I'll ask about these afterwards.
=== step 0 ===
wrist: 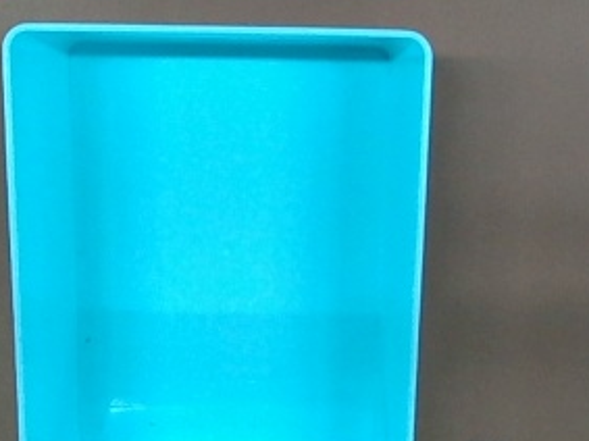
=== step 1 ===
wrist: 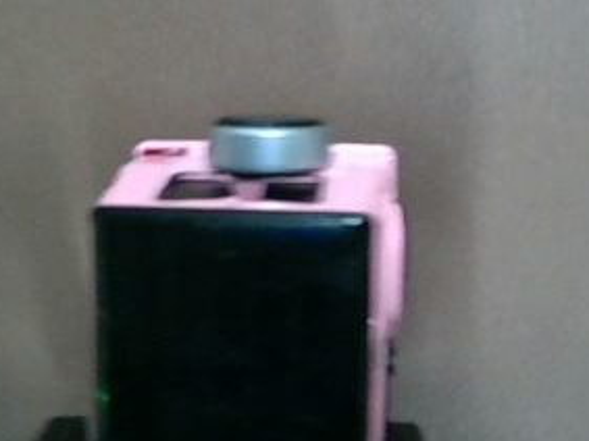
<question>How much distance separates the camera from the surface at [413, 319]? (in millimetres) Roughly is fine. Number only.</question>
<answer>171</answer>
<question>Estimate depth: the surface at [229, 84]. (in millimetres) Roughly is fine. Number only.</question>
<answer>163</answer>
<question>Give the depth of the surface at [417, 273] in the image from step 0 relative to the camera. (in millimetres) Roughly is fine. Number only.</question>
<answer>480</answer>
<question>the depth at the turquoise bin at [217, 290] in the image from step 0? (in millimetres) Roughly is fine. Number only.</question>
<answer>578</answer>
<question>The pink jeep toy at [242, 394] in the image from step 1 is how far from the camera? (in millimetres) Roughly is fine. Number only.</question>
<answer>126</answer>
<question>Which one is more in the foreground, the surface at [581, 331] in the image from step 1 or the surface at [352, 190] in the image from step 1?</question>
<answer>surface at [352, 190] in the image from step 1</answer>
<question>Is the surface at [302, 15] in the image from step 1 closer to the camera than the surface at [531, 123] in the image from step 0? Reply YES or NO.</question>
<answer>YES</answer>
